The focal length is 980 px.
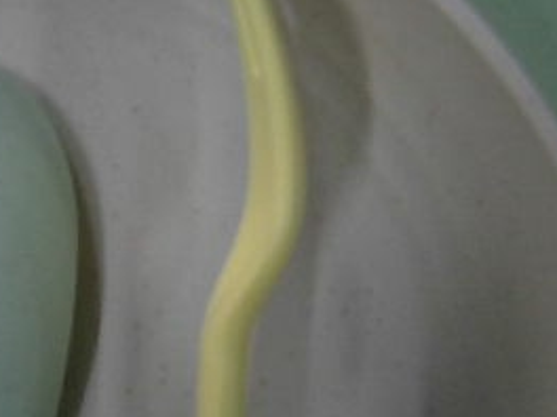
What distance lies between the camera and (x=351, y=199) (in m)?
0.152

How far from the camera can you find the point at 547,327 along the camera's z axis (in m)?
0.142

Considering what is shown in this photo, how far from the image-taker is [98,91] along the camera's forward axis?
5.84 inches

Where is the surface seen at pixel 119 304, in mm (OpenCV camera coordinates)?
(-25, 15, 152)

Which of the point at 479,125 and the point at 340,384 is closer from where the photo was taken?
the point at 479,125

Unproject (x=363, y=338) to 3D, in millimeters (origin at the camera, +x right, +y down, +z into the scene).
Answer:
(13, 20, 155)

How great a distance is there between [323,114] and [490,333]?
0.041 meters

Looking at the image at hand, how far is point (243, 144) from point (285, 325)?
2.9cm

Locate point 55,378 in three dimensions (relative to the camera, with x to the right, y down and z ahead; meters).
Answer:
(-0.033, 0.025, 0.143)

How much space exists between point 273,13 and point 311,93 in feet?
0.044

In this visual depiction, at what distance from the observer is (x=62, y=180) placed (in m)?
0.144

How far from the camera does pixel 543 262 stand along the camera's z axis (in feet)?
0.456

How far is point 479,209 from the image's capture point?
14.3 cm

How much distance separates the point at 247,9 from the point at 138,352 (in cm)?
5.5

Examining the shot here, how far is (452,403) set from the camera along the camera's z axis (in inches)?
6.09

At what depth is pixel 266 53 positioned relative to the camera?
5.68 inches

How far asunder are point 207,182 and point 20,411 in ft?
0.147

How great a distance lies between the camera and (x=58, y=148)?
0.145 meters
